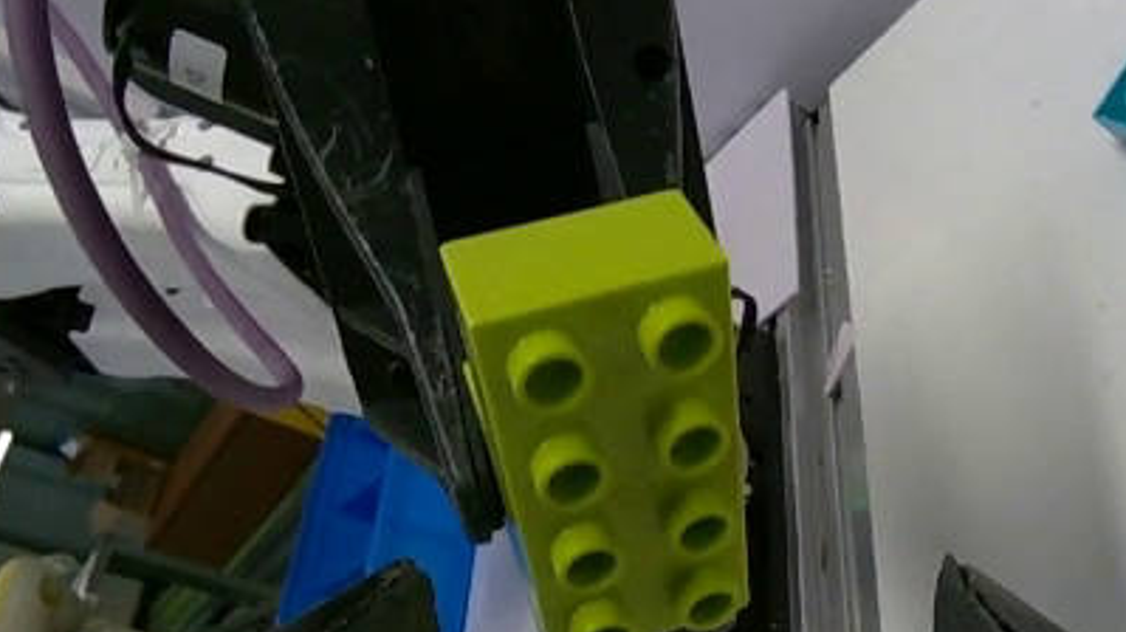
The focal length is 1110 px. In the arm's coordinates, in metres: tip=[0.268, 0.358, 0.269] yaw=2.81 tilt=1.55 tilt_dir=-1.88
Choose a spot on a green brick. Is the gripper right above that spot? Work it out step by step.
Green brick: pixel (596, 314)
Where the gripper would land: (685, 582)
Offset right in the picture ~ 0.023 m, ignoring height (the point only appears left of the landing spot because of the viewpoint)
Offset up in the picture ~ 0.014 m
Picture right, in the arm's axes = (cos(yaw), sin(yaw)) = (cos(2.81), sin(2.81)) = (-0.946, 0.326)
Picture up, in the arm's axes = (-sin(yaw), cos(yaw)) = (-0.326, -0.946)
Move = offset right * picture right + offset up * picture up = 0.023 * (-0.946, 0.326) + 0.014 * (-0.326, -0.946) = (-0.026, -0.006) m
Goal = tip + move = (0.268, 0.358) + (-0.026, -0.006) = (0.242, 0.352) m
Distance to move = sqrt((-0.026)**2 + (-0.006)**2) = 0.027 m
Lined up (within 0.02 m)? 0.027 >= 0.02, so no
